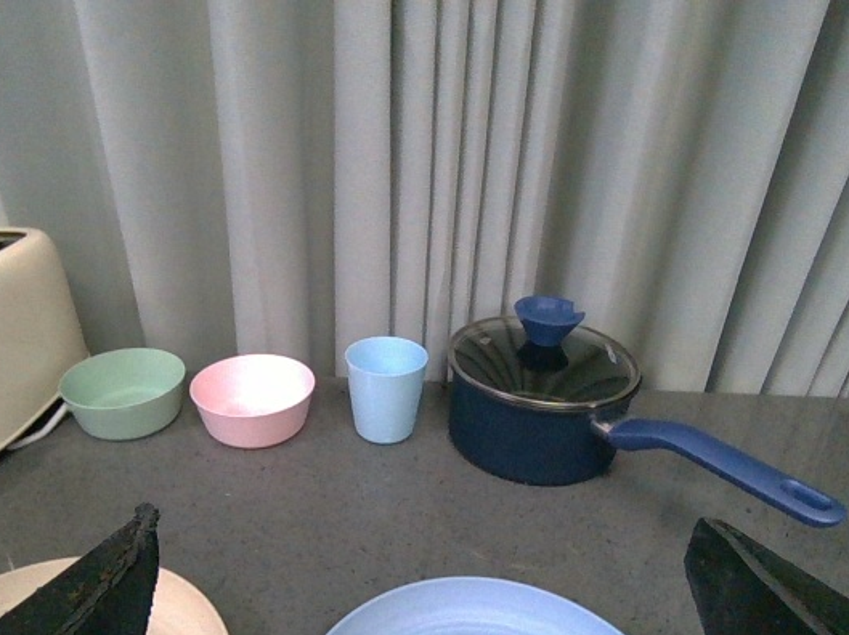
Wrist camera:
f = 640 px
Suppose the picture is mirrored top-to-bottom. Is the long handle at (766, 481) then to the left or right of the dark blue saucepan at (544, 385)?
right
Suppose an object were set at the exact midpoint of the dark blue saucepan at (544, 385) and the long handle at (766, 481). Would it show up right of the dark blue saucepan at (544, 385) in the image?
yes
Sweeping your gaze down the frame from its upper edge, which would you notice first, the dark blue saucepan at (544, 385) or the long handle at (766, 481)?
the dark blue saucepan
